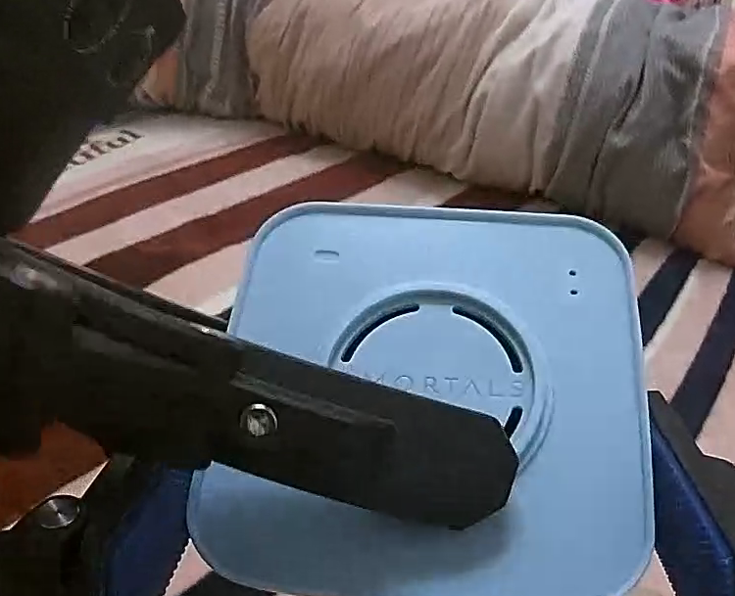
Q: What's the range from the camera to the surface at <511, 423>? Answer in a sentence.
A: The range from the camera to the surface at <511, 423> is 9.8 cm.
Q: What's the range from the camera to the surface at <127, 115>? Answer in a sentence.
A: The range from the camera to the surface at <127, 115> is 88.3 cm.
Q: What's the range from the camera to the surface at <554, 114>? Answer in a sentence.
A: The range from the camera to the surface at <554, 114> is 56.9 cm.
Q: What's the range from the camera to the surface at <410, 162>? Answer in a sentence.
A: The range from the camera to the surface at <410, 162> is 74.3 cm.
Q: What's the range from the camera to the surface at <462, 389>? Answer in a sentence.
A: The range from the camera to the surface at <462, 389> is 10.1 cm.
